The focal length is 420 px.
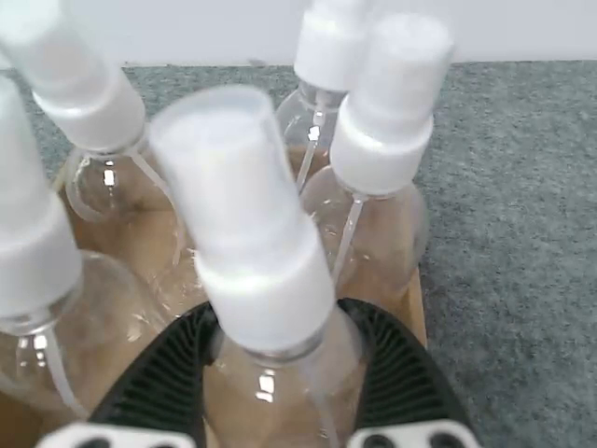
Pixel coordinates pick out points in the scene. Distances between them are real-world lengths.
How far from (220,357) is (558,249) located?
194 millimetres

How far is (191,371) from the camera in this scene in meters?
0.099

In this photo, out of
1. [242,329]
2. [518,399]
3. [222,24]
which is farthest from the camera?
[222,24]

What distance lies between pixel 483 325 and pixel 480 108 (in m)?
0.161

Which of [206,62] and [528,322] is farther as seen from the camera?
[206,62]

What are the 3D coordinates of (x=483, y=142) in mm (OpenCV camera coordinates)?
(113, -53, 271)

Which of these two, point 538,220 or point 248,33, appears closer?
point 538,220

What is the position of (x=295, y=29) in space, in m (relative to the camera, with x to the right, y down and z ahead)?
(-0.009, -0.147, 0.319)

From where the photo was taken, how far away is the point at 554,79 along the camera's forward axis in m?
0.310

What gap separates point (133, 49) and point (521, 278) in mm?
318

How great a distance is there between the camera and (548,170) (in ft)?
0.838

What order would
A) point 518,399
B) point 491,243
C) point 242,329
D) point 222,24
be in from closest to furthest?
point 242,329
point 518,399
point 491,243
point 222,24

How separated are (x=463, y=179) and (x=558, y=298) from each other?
8.3 centimetres

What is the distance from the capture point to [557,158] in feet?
0.859

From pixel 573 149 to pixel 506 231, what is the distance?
8.6 centimetres

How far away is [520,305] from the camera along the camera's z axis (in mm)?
204

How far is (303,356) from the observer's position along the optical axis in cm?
10.2

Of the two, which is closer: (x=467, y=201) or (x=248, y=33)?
(x=467, y=201)

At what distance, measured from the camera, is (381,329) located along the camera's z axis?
0.371 ft

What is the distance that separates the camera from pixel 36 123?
0.301m

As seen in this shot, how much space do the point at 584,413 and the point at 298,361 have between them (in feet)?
0.470

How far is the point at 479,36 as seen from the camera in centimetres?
32.0

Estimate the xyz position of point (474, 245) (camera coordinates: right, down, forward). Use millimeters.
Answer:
(89, 11, 224)
